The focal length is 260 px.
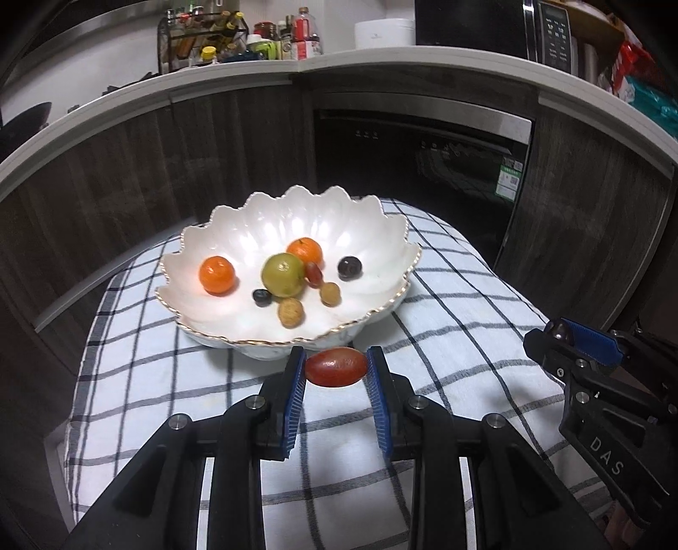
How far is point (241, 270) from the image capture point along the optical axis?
32.8 cm

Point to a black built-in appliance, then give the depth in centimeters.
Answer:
(424,161), 51.4 centimeters

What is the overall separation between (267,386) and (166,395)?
18.4 centimetres

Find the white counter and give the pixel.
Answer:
(382, 55)

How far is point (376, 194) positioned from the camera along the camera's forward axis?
2.203 ft

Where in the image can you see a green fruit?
[282,274]

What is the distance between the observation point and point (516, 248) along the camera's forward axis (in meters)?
0.451

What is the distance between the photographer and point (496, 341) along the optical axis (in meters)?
0.228

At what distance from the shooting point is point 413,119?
1.531 ft

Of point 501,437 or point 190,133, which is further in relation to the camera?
point 190,133

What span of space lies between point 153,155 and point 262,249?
0.412 metres

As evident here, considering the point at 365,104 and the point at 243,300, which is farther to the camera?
the point at 365,104

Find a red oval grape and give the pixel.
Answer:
(336, 367)

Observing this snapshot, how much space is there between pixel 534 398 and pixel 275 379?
0.768 feet

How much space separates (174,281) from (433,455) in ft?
0.924

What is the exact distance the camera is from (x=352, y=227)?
1.152 feet

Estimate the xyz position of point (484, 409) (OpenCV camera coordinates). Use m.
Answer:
(0.130, 0.104, 0.179)

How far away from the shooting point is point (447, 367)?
0.218 meters

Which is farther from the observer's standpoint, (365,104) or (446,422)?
(365,104)

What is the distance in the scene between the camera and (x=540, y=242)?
0.401 metres

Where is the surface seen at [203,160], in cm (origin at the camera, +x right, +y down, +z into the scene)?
(-33.1, -32.6, 54.1)

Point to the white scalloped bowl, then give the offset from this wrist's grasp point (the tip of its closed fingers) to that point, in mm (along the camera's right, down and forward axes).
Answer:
(237,220), offset (-141, -134, 220)
